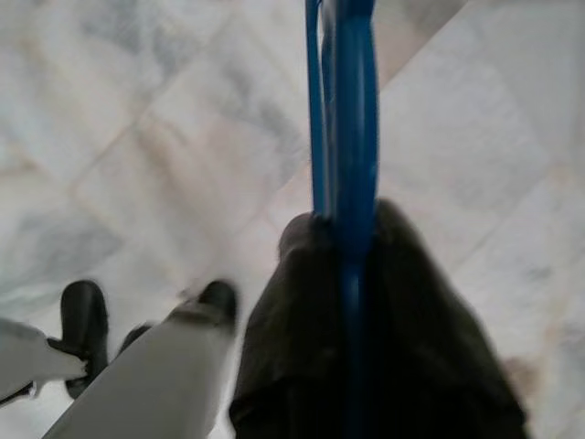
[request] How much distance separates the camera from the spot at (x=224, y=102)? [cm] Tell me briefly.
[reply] Around 66.7 cm.
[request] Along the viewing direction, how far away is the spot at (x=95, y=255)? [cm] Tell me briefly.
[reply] That's 65.0 cm.
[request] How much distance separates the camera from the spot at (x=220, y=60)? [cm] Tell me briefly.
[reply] 67.1 cm, roughly.
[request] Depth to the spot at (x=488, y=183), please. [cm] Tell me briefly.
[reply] Approximately 67.6 cm.
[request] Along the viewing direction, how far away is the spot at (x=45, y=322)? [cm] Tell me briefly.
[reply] 64.4 cm or so.
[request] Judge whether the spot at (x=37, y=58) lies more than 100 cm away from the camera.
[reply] No
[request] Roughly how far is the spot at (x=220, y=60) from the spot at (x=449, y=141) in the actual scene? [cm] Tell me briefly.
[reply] I'd say 44.5 cm.
